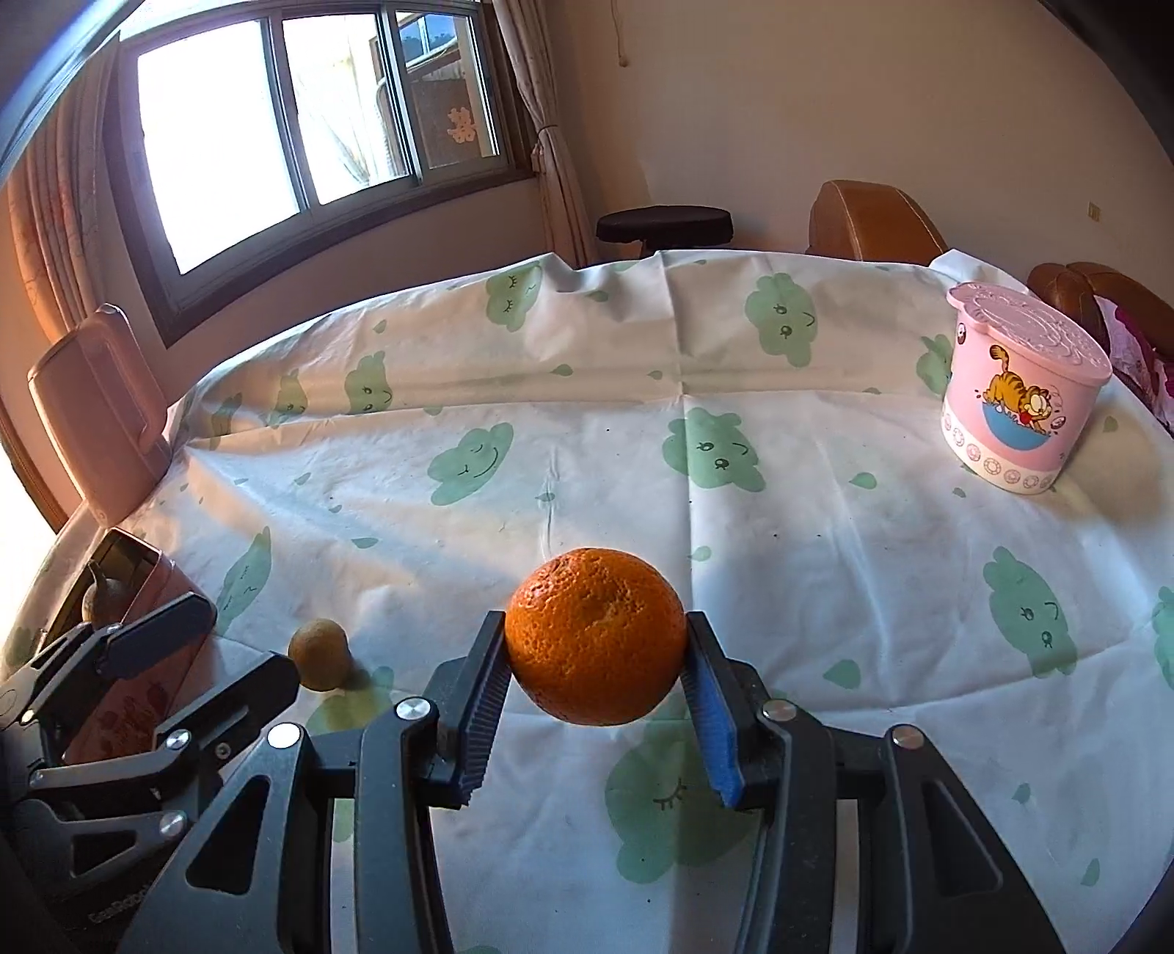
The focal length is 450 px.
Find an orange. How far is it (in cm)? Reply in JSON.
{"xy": [593, 624], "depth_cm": 9.6}
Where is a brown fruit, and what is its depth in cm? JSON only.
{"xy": [320, 650], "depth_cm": 13.3}
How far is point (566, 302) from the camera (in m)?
0.26
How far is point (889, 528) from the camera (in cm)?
15.7
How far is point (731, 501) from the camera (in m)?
0.18
